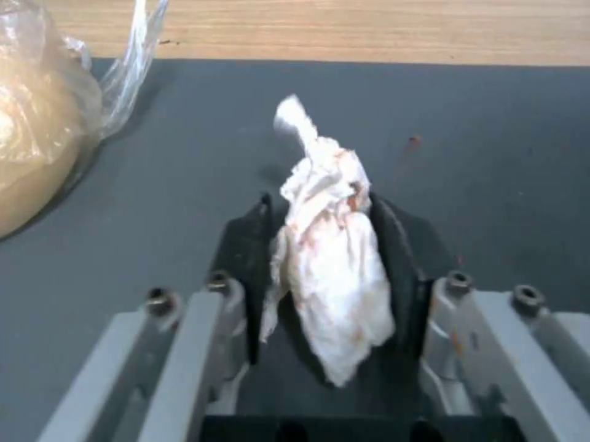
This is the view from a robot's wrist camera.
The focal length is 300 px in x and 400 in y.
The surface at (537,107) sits 159 mm from the camera.
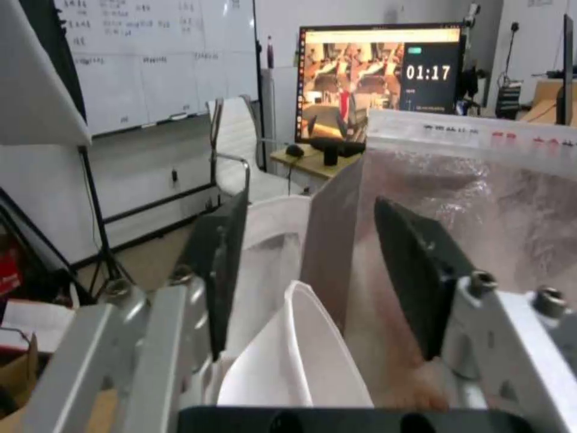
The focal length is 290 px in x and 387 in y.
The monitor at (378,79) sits 1183 mm from the camera.
